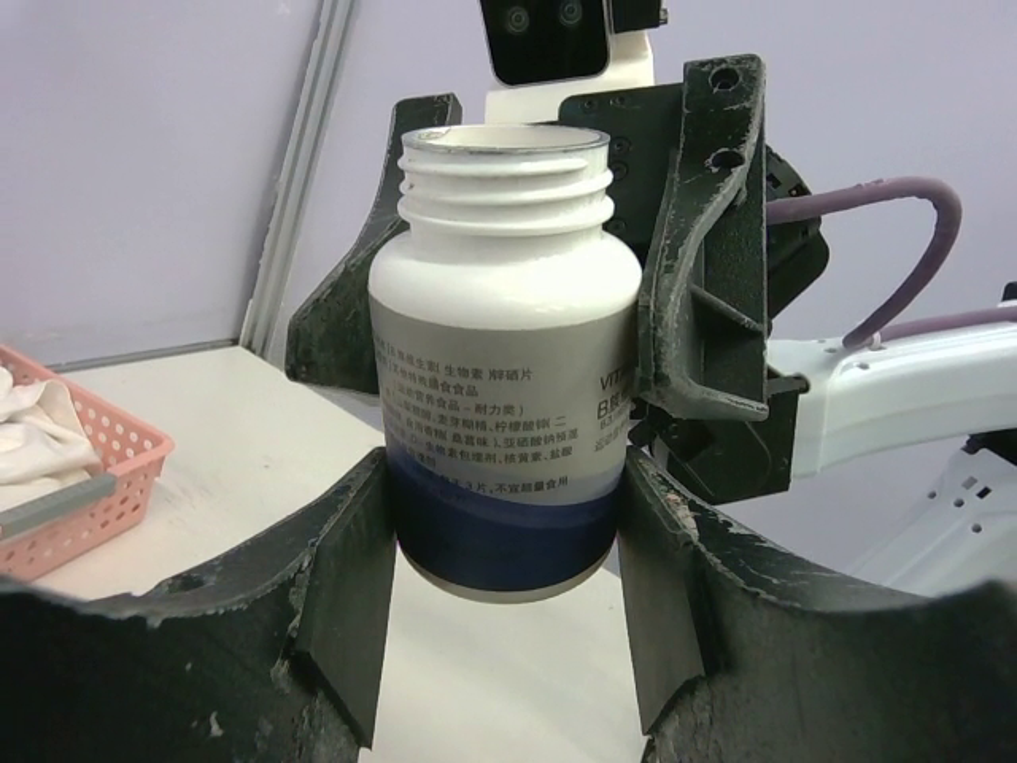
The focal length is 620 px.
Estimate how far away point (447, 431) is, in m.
0.105
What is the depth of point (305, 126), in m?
0.823
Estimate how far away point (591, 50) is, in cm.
20.3
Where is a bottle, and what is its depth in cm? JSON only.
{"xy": [504, 364], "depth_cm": 9.7}
